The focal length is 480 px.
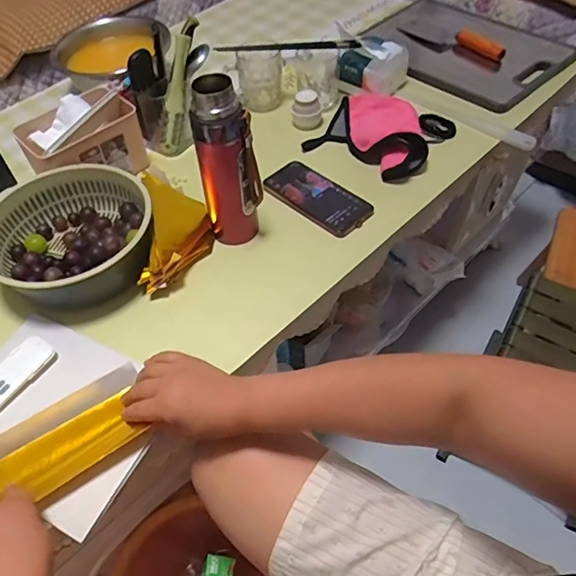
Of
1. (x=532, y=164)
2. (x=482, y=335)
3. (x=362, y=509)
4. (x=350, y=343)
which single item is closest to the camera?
(x=362, y=509)

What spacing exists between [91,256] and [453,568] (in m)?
0.551

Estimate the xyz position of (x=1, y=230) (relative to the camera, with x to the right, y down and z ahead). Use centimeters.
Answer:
(-39.4, -7.8, 65.1)

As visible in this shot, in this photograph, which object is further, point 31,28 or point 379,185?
point 31,28

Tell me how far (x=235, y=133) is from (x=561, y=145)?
3.638 ft

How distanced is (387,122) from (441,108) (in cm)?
12.9

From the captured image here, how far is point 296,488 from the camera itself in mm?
487

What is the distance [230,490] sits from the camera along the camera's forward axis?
1.607ft

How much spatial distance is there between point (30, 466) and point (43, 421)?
4.9 cm

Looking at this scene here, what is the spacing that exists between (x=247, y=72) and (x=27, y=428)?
658 millimetres

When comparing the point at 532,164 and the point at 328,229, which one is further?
the point at 532,164

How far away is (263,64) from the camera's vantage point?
2.780 ft

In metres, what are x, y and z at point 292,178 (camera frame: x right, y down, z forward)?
(0.005, -0.165, 0.756)

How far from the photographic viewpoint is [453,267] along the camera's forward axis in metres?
1.063

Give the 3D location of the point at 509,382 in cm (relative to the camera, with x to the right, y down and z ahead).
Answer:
(16.9, 7.3, 37.7)

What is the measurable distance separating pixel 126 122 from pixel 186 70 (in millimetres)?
128

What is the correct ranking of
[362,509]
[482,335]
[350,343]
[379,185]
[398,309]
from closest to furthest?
1. [362,509]
2. [379,185]
3. [350,343]
4. [398,309]
5. [482,335]

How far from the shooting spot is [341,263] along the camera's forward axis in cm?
67.7

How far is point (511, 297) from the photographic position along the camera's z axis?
1.279 meters

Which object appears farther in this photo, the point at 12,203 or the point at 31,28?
the point at 31,28

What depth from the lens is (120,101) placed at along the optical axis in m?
0.777

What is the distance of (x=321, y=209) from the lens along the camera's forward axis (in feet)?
2.351

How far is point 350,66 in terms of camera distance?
0.872m
